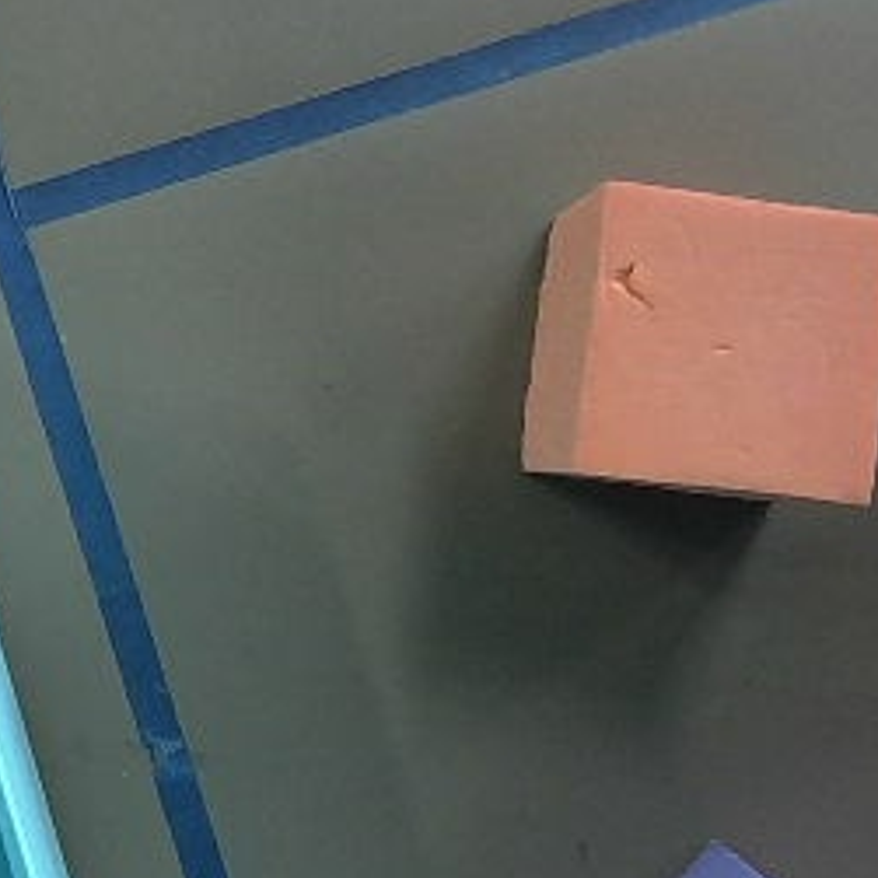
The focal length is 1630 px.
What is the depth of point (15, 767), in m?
0.33
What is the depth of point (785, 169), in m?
0.39
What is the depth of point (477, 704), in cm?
39.1
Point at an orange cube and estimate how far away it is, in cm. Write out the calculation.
Position in the image: (711, 327)
Endpoints: (694, 486), (729, 198)
Span in the image = √((729 - 694)² + (486 - 198)²) = 290 px
Real span ≈ 5.9 cm
Depth = focal length · real span / span in the image = 1630 · 5.9 / 290 = 33.2 cm
